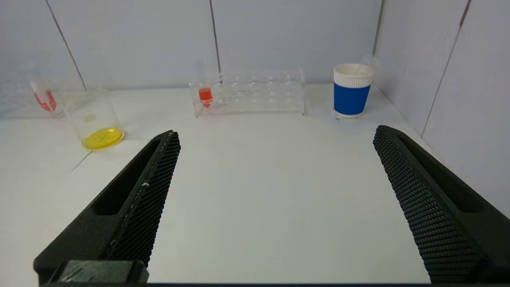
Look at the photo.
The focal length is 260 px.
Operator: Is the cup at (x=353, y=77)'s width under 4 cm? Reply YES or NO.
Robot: NO
